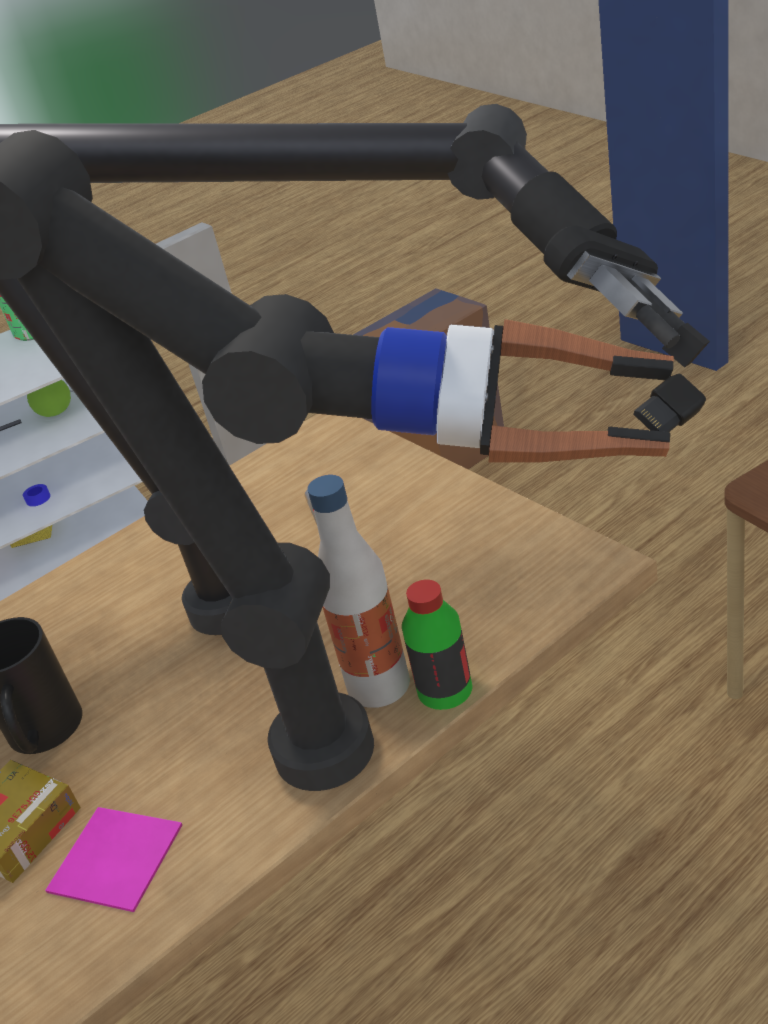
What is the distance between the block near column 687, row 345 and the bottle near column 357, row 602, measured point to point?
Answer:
Approx. 338 millimeters
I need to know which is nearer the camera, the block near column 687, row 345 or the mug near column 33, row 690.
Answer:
The block
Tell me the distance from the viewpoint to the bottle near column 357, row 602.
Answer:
Approx. 933 millimeters
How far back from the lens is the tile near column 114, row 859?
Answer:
Approx. 921 millimeters
